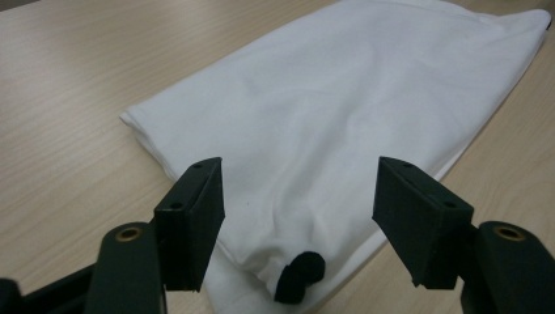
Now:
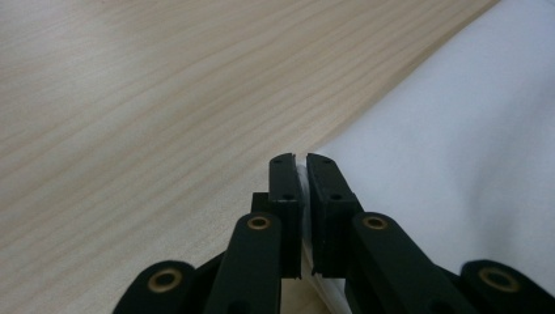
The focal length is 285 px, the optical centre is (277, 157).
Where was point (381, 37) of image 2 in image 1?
[243, 40]
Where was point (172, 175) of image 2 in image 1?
[73, 131]
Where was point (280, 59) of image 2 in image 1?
[166, 62]
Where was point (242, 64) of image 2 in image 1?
[138, 68]
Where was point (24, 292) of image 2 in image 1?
out of view
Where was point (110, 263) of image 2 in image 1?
[19, 180]
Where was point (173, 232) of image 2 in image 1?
[66, 159]
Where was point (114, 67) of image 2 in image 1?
[48, 81]
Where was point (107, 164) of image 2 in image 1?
[31, 130]
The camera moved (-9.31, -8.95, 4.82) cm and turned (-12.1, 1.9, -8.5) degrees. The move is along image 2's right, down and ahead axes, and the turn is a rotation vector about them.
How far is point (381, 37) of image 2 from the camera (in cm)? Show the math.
Match in image 1: (243, 40)
Lens distortion: small
With the camera's turn undone = (243, 40) rotated by (12.1, -1.9, 8.5) degrees = (253, -44)
Shift in x = 253 - 381 = -128 px
Pixels from centre = 253 - 277 = -24 px
Depth = (focal length * move right - pixels from centre * move ahead) / shift = (285 * (-9.31) - (-24) * 4.82) / (-128) = (-2653.35 - (-115.68)) / (-128) = -2537.67 / (-128) = 19.8 cm
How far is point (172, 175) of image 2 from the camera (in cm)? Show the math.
Match in image 1: (73, 131)
Lens distortion: small
With the camera's turn undone = (73, 131) rotated by (12.1, -1.9, 8.5) degrees = (58, 33)
Shift in y = 33 - 175 = -142 px
Pixels from centre = 33 - 157 = -124 px
Depth = (focal length * move down - pixels from centre * move ahead) / shift = (285 * (-8.95) - (-124) * 4.82) / (-142) = (-2550.75 - (-597.68)) / (-142) = -1953.07 / (-142) = 13.8 cm
